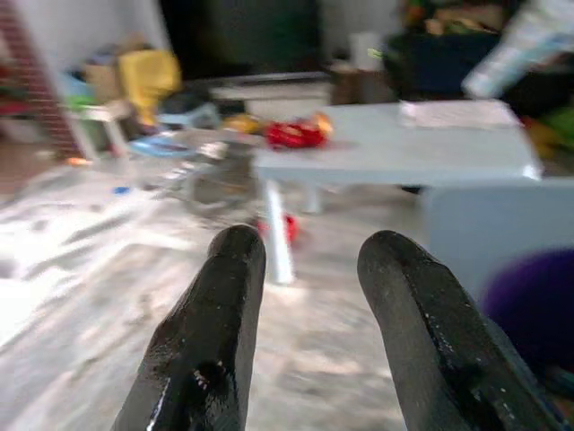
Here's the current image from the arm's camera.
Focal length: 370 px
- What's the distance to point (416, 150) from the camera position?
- Around 0.962 metres.
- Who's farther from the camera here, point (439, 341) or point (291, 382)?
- Point (291, 382).
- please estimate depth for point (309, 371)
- Around 0.963 metres.
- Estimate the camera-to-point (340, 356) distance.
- Around 0.986 metres.
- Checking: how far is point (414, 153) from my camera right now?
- Around 0.946 metres.
